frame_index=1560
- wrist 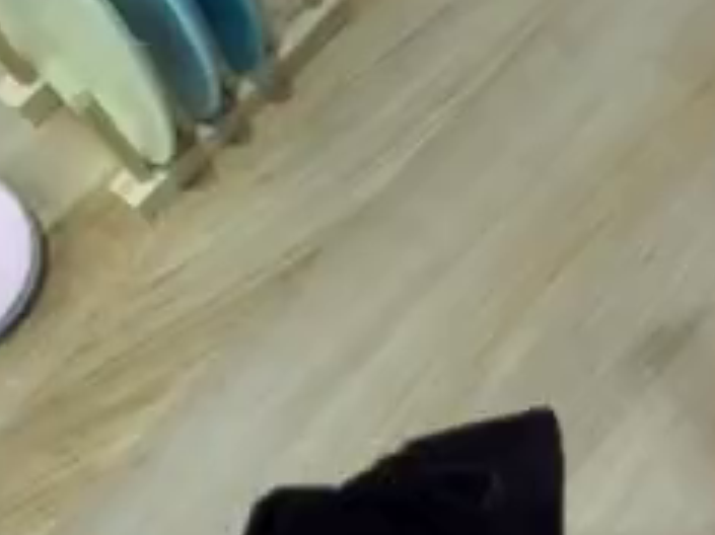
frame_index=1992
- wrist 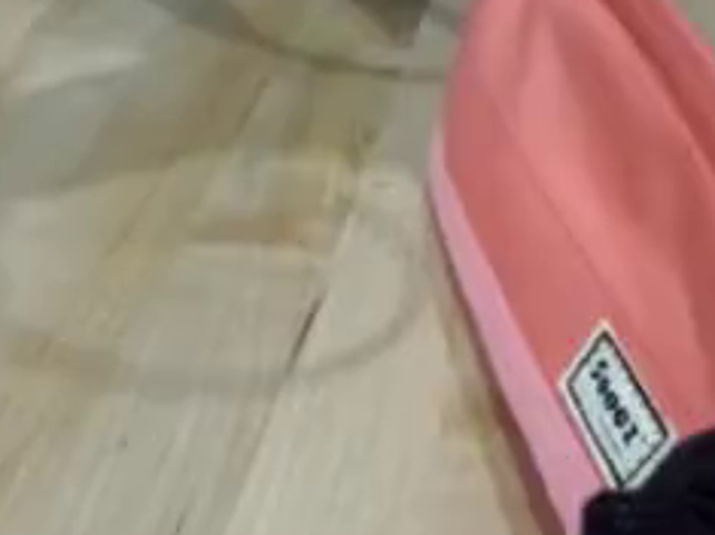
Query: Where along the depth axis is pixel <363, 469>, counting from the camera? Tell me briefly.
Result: The depth of pixel <363, 469> is 0.284 m.
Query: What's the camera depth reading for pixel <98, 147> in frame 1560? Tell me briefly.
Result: The depth of pixel <98, 147> in frame 1560 is 0.492 m.
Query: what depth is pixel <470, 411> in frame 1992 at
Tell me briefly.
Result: The scene depth at pixel <470, 411> in frame 1992 is 0.296 m.
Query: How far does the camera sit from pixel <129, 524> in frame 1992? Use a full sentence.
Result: The estimated depth of pixel <129, 524> in frame 1992 from the camera is 0.278 m.
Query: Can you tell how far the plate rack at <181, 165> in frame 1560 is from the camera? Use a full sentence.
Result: Looking through the camera, the plate rack at <181, 165> in frame 1560 is about 0.469 m away.
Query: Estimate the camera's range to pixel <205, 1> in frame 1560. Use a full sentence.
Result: The distance from the camera to pixel <205, 1> in frame 1560 is 0.422 m.
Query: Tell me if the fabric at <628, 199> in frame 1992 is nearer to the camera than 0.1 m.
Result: No.
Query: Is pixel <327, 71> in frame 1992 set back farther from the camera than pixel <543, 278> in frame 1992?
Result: Yes.
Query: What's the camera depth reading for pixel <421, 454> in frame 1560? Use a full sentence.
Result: From where the picture was taken, pixel <421, 454> in frame 1560 is about 0.177 m away.
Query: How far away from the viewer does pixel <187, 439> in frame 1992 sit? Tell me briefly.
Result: Pixel <187, 439> in frame 1992 sits 0.296 m from the camera.
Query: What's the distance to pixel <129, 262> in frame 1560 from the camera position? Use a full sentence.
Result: Along the camera's viewing axis, pixel <129, 262> in frame 1560 is 0.471 m out.
